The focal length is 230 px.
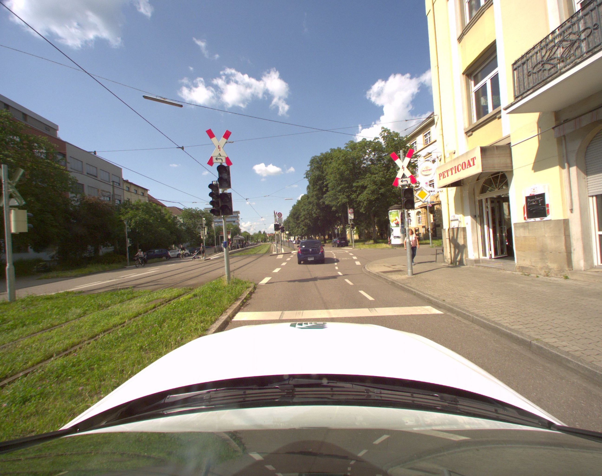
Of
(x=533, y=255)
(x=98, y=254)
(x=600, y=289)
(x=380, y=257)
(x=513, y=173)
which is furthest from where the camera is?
(x=98, y=254)

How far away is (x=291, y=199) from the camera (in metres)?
36.5

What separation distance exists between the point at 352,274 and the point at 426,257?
626 cm

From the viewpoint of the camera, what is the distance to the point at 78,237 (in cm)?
2419

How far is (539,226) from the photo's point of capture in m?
6.05

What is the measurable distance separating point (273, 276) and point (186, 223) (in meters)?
62.6

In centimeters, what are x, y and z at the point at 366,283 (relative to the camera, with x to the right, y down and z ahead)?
(206, 157, 760)

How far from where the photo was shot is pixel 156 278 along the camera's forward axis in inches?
440

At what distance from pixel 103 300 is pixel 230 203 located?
457 cm

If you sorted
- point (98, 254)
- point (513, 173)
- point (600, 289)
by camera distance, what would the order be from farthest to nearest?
1. point (98, 254)
2. point (513, 173)
3. point (600, 289)

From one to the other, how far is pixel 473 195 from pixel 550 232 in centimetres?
320

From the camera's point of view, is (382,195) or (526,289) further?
(382,195)

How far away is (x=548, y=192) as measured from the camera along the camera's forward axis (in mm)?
5839

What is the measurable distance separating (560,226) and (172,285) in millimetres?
12109

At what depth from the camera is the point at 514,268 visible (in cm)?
682

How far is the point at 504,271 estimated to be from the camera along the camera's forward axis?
692 cm

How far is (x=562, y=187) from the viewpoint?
18.4 ft

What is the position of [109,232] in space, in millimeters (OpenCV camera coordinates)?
(-23076, -457, 26607)

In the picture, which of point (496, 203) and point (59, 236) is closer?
point (496, 203)

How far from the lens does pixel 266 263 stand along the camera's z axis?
15153 mm

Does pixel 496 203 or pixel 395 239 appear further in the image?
pixel 395 239

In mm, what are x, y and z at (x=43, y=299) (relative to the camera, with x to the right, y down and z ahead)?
(-8752, 2073, 7536)

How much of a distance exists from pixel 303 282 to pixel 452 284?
14.6 ft
